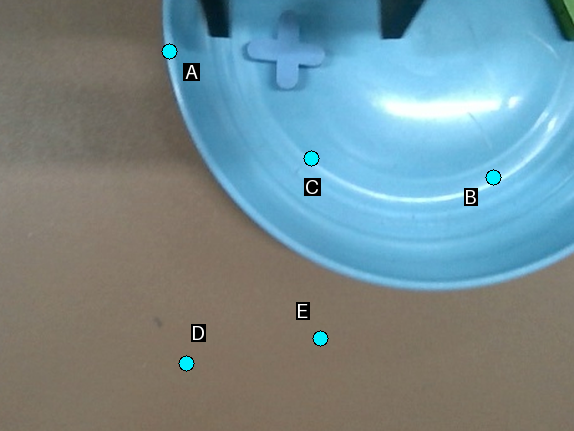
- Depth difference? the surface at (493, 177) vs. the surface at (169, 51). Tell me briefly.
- Estimated 30 mm.
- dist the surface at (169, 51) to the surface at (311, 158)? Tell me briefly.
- Roughly 68 mm.
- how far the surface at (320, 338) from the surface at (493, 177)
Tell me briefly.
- Estimated: 100 mm.
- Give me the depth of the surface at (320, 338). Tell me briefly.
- It's 216 mm away.
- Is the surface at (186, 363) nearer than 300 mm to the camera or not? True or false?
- True.
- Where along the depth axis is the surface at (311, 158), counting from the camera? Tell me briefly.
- 194 mm or so.
